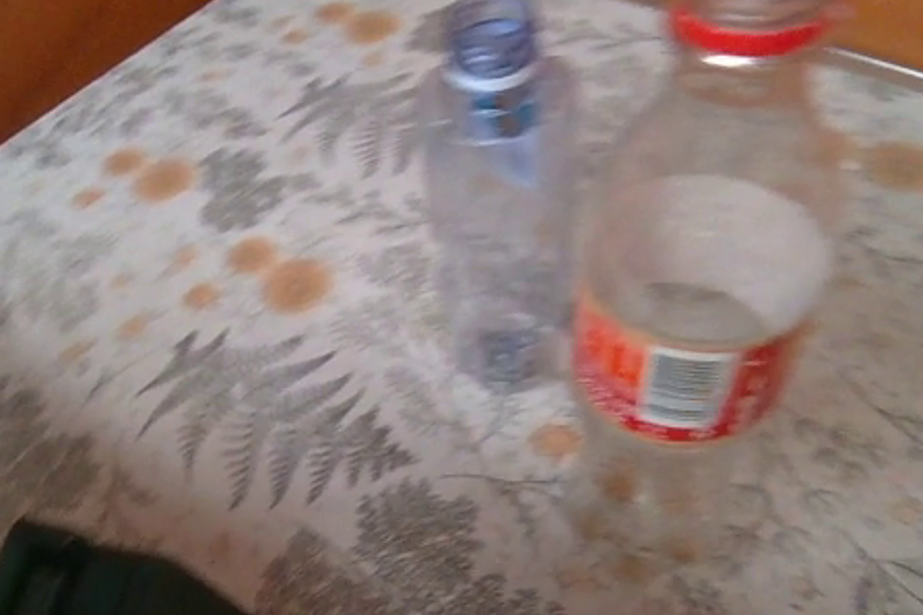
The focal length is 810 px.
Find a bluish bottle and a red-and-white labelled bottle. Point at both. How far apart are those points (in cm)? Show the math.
Bluish bottle: at (498, 190), depth ≈ 28.7 cm
Red-and-white labelled bottle: at (707, 252), depth ≈ 18.5 cm
Difference across the image ≈ 5.3 cm
Depth difference = 28.7 - 18.5 = 10.2 cm
Total distance = sqrt(difference across the image^2 + depth difference^2) = sqrt(5.3^2 + 10.2^2) = 11.5 cm
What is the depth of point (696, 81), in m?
0.161
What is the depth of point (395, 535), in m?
0.359
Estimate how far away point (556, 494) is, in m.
0.356
